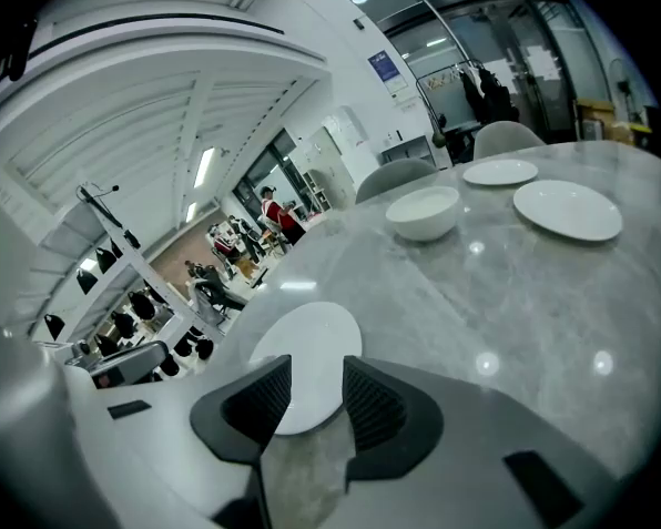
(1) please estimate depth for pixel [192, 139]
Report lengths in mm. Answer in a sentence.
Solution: I'd estimate 1547 mm.
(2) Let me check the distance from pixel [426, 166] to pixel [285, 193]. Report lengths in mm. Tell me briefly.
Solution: 4324 mm or so.
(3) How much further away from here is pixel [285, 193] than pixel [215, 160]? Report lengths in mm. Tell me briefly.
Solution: Estimated 1316 mm.
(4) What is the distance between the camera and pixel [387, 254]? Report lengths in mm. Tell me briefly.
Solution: About 242 mm from the camera.
